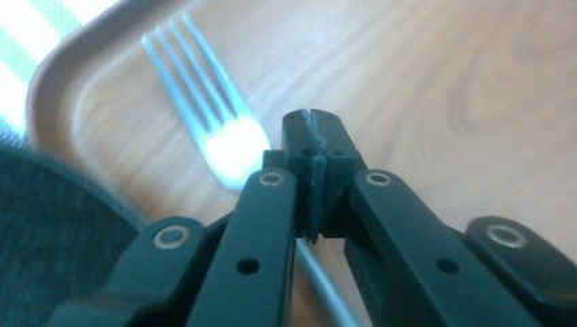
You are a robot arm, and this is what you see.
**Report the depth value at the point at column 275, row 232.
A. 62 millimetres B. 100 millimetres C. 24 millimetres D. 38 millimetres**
A

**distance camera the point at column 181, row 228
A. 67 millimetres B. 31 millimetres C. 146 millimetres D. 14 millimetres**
A

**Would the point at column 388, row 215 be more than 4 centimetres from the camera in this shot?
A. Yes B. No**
A

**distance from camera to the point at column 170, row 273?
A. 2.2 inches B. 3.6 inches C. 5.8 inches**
A

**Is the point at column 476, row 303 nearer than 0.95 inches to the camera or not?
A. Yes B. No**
B

